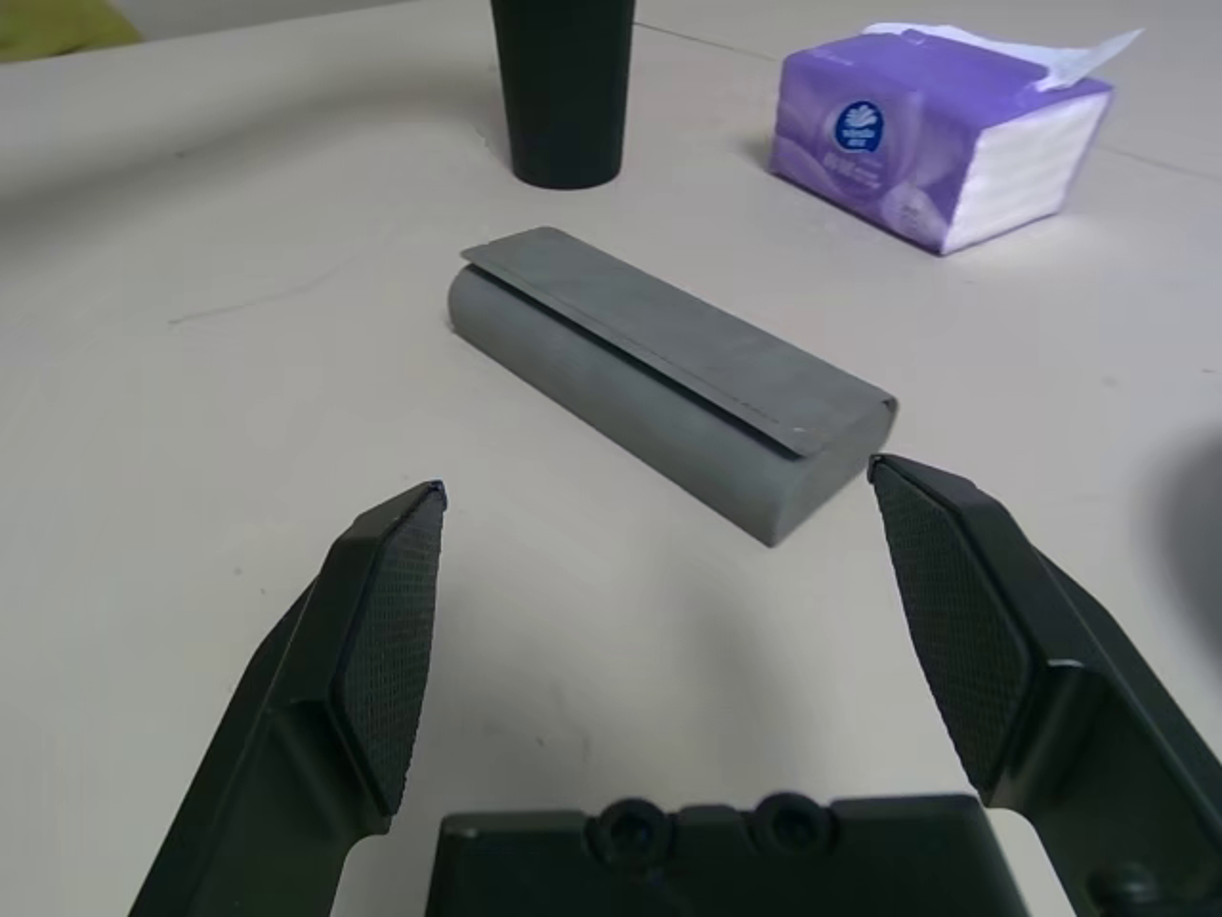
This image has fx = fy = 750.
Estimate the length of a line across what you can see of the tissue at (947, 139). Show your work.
Real span ≈ 14.6 cm
Edges: (776, 133), (1087, 145)
Apparent span = √((1087 − 776)² + (145 − 133)²) = 311 px
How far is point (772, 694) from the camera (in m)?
0.18
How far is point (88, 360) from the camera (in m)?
0.28
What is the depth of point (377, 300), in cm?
31.5
